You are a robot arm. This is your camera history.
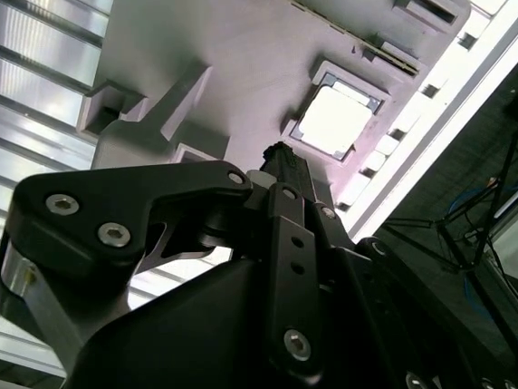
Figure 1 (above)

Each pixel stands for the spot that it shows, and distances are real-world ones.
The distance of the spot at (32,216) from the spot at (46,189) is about 0.4 in.
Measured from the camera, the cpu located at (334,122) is 10.3 in away.
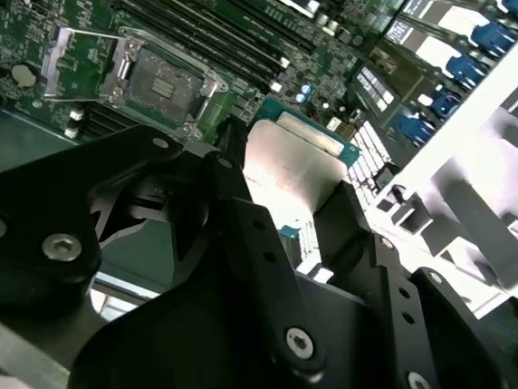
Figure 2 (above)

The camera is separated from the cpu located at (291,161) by 5.8 in.
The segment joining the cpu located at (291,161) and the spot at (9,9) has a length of 11.8 in.
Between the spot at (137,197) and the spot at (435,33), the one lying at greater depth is the spot at (435,33).
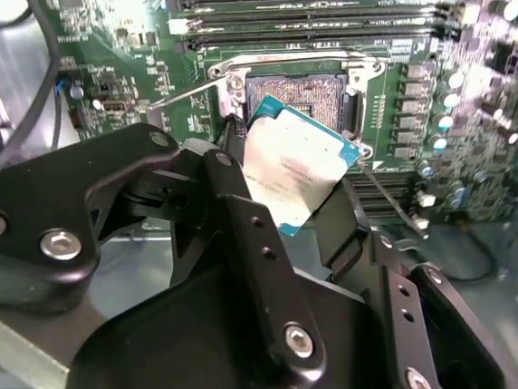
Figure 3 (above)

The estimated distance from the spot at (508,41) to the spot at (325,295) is 7.9 in.
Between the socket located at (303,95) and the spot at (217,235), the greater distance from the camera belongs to the socket located at (303,95).
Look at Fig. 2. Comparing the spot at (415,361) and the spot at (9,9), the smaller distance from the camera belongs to the spot at (415,361).
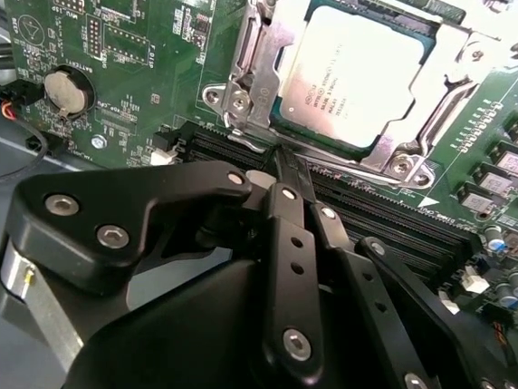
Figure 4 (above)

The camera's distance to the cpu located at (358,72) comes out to 4.9 in.
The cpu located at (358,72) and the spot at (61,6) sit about 4.8 in from each other.
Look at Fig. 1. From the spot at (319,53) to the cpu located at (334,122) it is 2.0 in.
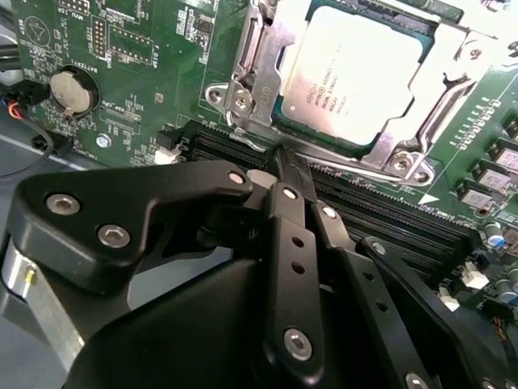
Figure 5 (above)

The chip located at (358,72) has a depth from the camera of 5.0 in.
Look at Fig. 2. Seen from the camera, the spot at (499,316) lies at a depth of 69.4 in.
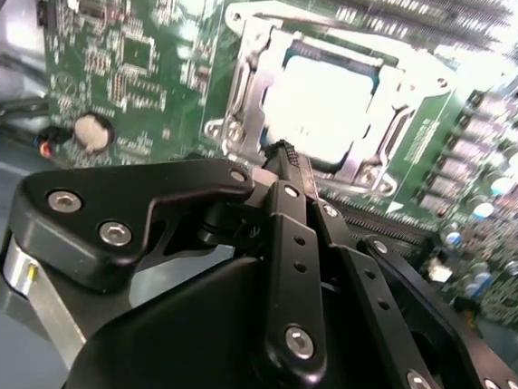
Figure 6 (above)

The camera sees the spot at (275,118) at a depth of 6.7 in.
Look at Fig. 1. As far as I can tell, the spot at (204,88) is 10.5 in from the camera.
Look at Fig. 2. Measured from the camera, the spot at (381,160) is 9.8 in away.
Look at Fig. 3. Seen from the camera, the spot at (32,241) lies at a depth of 2.4 in.
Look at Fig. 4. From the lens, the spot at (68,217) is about 2.8 in away.
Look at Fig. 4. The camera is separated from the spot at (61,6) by 5.7 in.
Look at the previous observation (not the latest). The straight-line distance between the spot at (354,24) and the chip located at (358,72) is 0.6 in.
